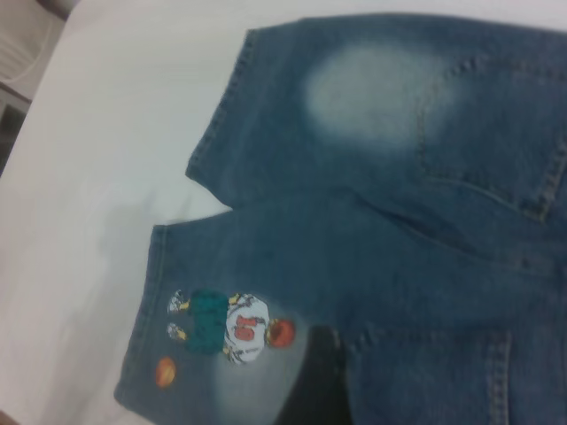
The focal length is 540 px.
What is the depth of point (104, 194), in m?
0.678
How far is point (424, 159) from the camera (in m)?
0.421
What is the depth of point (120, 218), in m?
0.646
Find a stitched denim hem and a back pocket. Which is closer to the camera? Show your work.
Stitched denim hem: pixel (156, 254), depth ~ 56.5 cm
Back pocket: pixel (493, 115), depth ~ 40.6 cm
Compare the depths: 40.6 < 56.5
Closer: back pocket
